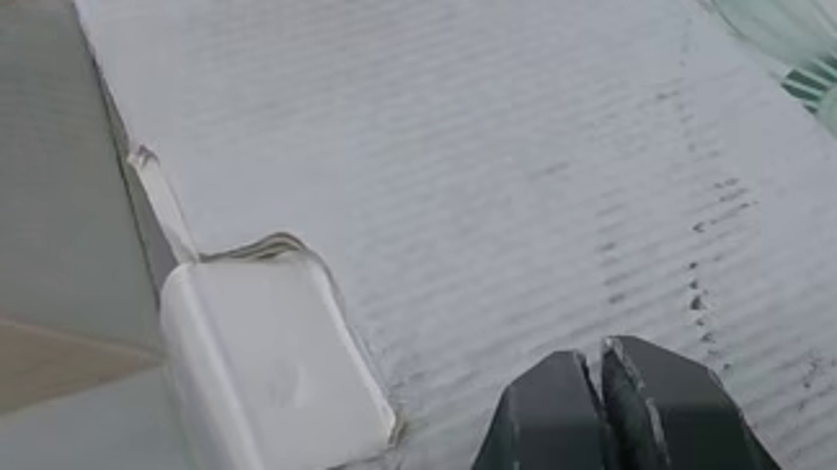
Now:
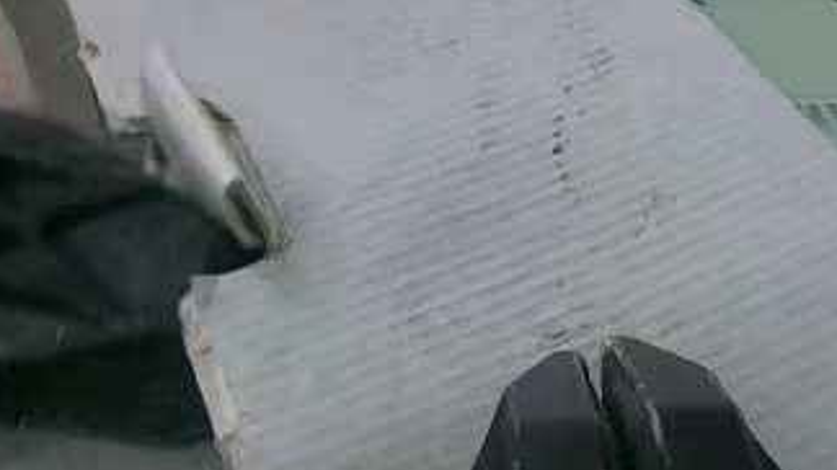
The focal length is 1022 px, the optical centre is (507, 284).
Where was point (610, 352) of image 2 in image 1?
on the gripper
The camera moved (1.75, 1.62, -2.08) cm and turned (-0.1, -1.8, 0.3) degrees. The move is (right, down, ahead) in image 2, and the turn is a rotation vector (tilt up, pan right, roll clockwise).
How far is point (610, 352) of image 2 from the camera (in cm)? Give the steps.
Match in image 1: it moves with the camera, so can't triangulate
Estimated depth ≈ 9.8 cm
